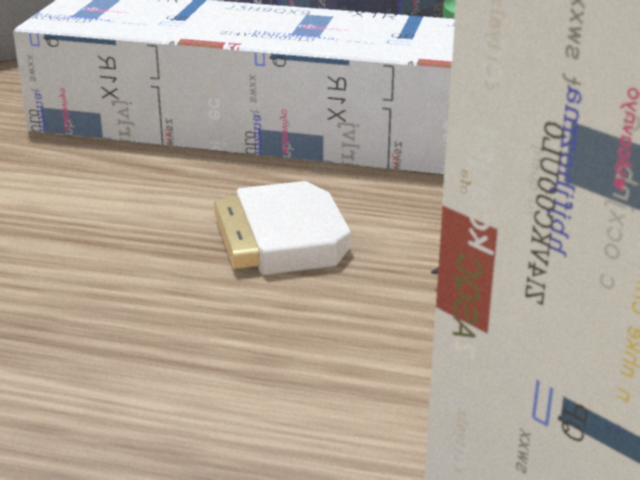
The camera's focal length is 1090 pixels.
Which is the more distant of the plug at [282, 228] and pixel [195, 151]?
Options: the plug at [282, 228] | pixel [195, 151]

pixel [195, 151]

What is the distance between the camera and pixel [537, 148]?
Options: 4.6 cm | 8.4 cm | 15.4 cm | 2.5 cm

15.4 cm

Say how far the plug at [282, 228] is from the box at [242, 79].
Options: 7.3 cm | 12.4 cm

7.3 cm

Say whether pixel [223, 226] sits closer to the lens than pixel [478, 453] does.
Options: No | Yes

No

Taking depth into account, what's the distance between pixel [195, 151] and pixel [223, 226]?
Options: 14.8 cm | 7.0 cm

7.0 cm

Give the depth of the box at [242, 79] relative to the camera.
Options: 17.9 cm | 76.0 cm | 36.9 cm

36.9 cm

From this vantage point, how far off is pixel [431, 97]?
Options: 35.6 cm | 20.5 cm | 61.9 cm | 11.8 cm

35.6 cm

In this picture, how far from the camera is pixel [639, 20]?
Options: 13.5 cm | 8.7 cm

13.5 cm

